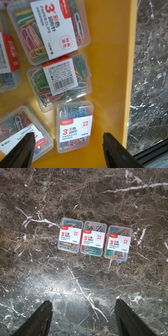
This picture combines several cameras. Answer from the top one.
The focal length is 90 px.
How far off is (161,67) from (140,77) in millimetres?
51

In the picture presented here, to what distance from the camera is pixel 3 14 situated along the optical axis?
0.072 m

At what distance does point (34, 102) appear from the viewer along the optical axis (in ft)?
0.383

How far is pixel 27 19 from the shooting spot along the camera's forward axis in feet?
0.245

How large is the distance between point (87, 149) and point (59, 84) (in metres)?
0.110

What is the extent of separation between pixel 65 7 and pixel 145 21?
0.451 ft

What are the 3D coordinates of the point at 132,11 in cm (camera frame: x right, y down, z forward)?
(3.3, -4.7, 7.2)

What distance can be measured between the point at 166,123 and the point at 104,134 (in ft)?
0.879

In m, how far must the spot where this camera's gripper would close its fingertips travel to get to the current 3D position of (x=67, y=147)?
0.052

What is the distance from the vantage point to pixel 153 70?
0.665 ft

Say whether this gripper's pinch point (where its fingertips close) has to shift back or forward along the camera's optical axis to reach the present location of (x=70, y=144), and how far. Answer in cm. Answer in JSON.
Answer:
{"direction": "forward", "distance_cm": 4.0}

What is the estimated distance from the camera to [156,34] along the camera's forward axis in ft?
0.592

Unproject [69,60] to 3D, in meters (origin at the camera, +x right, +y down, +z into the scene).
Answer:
(-0.016, -0.023, 0.100)

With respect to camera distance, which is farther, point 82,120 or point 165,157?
point 165,157

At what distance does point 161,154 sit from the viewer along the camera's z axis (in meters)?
0.313

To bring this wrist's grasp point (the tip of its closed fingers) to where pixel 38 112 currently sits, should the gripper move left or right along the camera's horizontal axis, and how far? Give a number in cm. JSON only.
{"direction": "left", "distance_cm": 4.7}

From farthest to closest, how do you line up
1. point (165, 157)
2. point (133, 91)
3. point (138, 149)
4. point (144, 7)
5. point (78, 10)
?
1. point (165, 157)
2. point (138, 149)
3. point (133, 91)
4. point (144, 7)
5. point (78, 10)

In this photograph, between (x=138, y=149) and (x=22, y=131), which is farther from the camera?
(x=138, y=149)

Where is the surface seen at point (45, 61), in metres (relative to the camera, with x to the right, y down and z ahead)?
(-0.040, -0.021, 0.092)

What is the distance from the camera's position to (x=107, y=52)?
9.7cm

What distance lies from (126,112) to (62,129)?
7.7 cm

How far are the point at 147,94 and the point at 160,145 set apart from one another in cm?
18.0

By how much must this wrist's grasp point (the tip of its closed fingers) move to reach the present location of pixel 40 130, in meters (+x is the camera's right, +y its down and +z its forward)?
(-0.038, 0.005, 0.018)

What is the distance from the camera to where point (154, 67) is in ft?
0.660

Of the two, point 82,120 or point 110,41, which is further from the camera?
point 82,120

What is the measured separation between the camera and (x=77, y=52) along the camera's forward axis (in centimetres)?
10.9

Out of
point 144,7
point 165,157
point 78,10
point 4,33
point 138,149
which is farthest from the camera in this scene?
point 165,157
